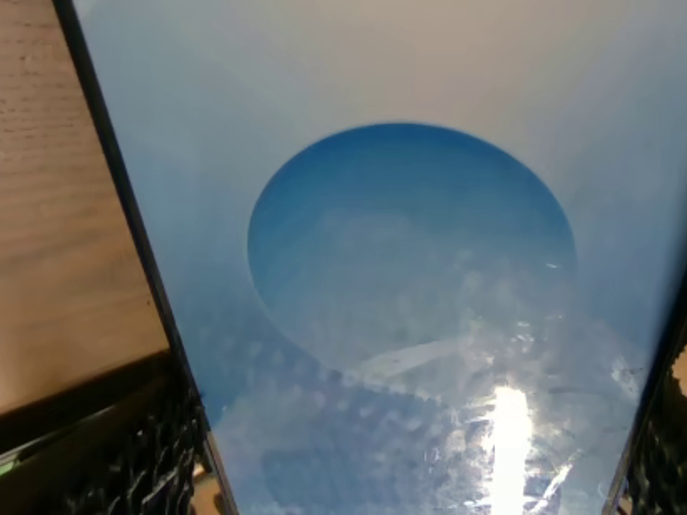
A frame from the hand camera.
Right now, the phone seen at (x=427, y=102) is 5.7 cm from the gripper tips.
